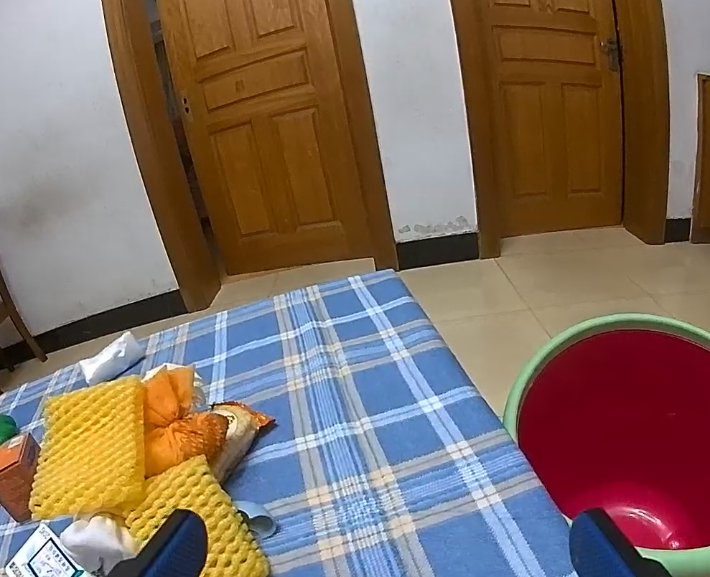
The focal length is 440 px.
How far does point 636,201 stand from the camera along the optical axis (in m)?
1.89

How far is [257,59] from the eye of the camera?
177.1 centimetres

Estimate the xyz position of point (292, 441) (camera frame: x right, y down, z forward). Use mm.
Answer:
(-42, 99, 274)

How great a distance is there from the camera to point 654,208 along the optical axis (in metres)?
1.76

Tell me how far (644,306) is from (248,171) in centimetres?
177.2

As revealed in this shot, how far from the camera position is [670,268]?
1568 mm

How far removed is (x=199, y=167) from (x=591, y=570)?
7.317ft

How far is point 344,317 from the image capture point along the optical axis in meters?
0.42

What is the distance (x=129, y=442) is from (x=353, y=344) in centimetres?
20.4

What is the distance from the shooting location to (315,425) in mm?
284

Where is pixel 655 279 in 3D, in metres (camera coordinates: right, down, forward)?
(1.200, -0.100, 1.497)

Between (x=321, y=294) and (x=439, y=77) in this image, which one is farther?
(x=439, y=77)

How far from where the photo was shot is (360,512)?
0.21 m

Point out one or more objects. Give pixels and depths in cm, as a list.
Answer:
- snack wrapper (242,434): 26.8 cm
- red bin (658,434): 35.8 cm
- orange bag (177,420): 24.6 cm

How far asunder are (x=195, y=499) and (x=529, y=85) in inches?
82.09

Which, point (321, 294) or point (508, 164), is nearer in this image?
point (321, 294)

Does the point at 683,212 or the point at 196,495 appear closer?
the point at 196,495

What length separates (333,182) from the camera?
6.474ft
